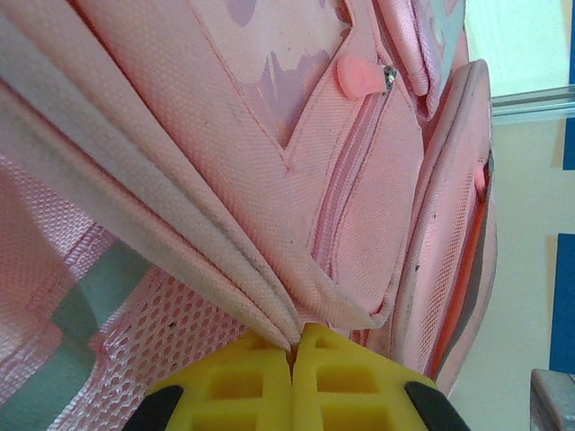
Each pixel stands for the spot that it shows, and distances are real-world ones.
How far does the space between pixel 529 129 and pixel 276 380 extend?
2.449ft

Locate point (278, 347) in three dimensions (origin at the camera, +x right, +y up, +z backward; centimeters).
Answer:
(-0.2, -3.0, -7.9)

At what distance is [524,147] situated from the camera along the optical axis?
63.3 cm

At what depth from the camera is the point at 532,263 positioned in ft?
1.879

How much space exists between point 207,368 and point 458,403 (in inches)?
25.38

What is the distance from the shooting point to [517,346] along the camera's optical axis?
0.551 meters

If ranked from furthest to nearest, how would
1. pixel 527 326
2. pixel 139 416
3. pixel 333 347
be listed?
pixel 527 326 > pixel 333 347 > pixel 139 416

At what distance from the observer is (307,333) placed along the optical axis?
0.085 metres

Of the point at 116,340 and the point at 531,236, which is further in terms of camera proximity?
the point at 531,236

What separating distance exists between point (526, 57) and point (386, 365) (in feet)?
2.169

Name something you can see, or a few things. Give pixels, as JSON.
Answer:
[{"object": "mesh panel", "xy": [171, 332]}]

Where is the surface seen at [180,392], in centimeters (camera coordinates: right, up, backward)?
(-1.9, -3.1, -6.1)

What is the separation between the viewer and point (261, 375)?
0.226 ft

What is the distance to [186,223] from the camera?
0.062 meters

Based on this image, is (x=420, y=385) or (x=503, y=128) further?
(x=503, y=128)

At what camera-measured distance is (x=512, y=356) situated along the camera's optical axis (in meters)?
0.551

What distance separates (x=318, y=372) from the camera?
6.9cm

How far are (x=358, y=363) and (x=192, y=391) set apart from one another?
0.107 feet
